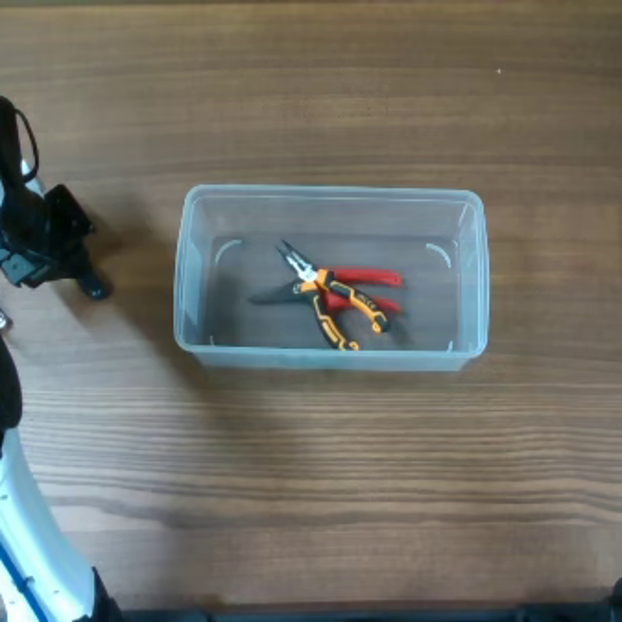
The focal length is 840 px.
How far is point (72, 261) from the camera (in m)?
0.874
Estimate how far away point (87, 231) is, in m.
0.852
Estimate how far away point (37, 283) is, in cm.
86.9
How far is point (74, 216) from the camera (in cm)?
86.0
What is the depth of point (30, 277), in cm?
85.7
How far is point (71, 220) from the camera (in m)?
0.859
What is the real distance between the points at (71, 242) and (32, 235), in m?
0.048
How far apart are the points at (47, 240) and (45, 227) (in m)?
0.016
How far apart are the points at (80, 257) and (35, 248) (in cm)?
5.5
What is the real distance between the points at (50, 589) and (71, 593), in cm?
2.0
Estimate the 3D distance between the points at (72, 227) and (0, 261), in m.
0.082
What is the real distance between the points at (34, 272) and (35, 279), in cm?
1.2
